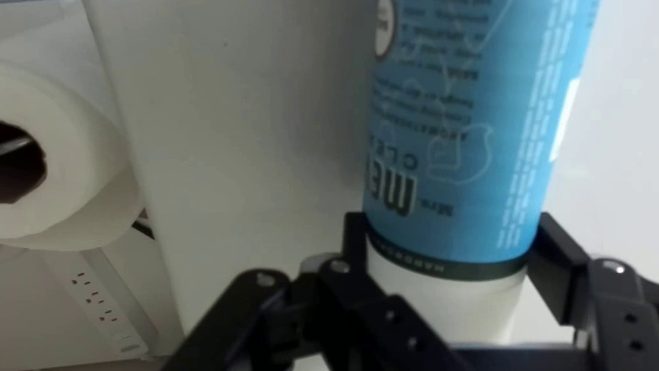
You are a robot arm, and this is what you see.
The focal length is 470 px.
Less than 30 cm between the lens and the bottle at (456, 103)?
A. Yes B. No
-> A
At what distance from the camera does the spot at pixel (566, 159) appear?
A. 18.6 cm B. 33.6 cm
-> A
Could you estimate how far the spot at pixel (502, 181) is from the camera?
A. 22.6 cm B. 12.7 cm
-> B
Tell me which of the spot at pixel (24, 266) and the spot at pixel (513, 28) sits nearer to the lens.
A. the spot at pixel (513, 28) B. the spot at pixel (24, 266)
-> A
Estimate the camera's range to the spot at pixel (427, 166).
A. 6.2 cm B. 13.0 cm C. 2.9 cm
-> B
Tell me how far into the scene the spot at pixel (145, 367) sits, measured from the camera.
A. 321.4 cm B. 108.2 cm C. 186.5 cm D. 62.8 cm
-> D
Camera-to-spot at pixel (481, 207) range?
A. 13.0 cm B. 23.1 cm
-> A
